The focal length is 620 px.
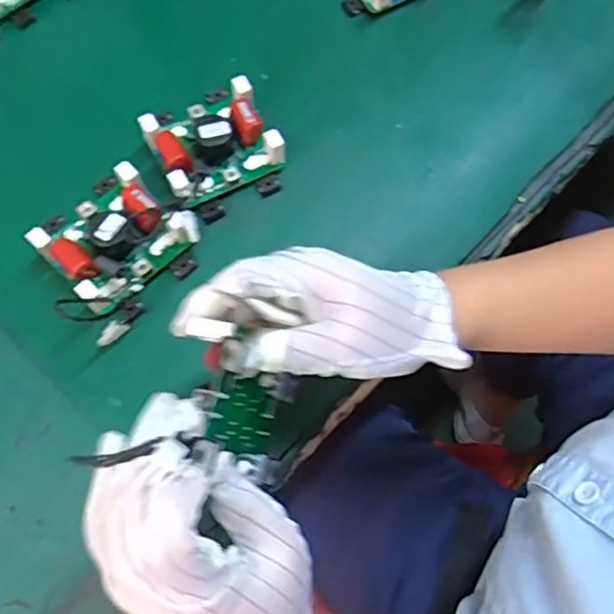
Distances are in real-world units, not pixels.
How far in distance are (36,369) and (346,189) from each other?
0.850ft

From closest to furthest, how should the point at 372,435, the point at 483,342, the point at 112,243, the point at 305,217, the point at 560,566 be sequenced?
1. the point at 560,566
2. the point at 483,342
3. the point at 112,243
4. the point at 305,217
5. the point at 372,435

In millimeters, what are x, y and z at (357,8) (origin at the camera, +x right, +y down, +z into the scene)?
(43, -256, 522)

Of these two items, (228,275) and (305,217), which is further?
(305,217)

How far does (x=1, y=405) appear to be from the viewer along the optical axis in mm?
409

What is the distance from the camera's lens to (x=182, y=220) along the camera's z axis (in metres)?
0.416

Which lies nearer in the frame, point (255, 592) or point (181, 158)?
point (255, 592)

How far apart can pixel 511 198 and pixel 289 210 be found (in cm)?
17.1

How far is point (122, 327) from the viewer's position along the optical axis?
0.415 meters

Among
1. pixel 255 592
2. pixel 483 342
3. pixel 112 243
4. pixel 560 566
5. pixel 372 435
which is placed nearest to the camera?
pixel 255 592

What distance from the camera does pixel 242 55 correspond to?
509 mm

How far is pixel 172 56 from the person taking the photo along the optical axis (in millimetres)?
520

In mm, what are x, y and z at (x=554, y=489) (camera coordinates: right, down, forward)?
(134, 99, 335)

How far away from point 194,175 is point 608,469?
319mm

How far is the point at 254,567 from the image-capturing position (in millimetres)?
281

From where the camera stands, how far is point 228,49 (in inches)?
20.48

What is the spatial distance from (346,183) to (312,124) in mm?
61

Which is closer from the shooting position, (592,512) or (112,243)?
(592,512)

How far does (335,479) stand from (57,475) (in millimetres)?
216

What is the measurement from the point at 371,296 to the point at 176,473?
12.6cm

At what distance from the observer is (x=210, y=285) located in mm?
322

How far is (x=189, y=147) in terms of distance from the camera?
467 mm

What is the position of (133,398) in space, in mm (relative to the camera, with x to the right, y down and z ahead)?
(-115, 61, 411)
